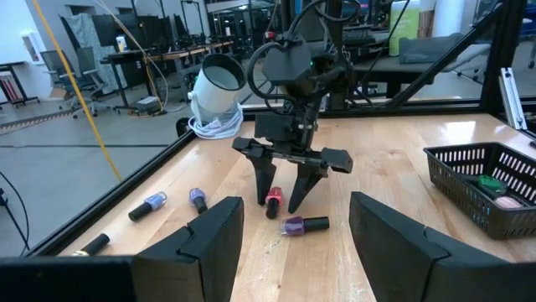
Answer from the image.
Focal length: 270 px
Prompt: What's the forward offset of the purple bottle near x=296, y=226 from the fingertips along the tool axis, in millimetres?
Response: About 195 millimetres.

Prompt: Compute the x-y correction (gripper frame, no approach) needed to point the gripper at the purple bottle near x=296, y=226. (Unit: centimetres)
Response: 2.3 centimetres to the right, 14.7 centimetres down.

